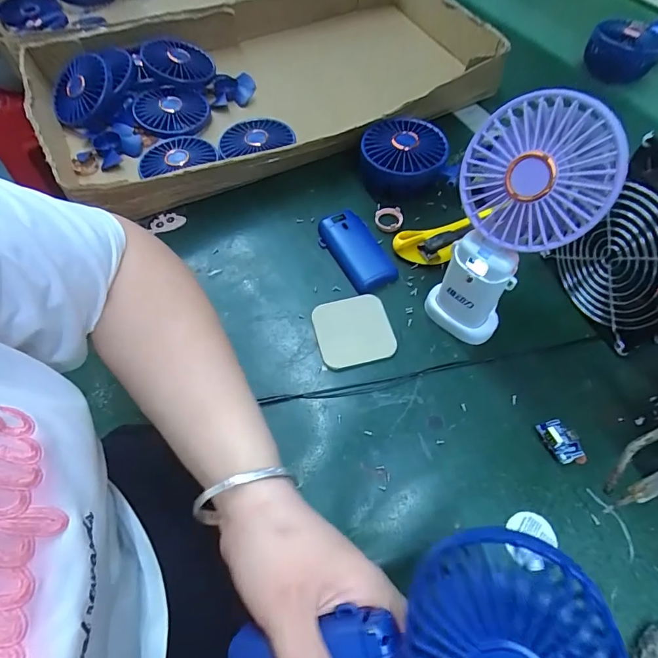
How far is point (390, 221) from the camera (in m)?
0.415
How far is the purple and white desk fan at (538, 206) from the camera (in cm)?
29.5
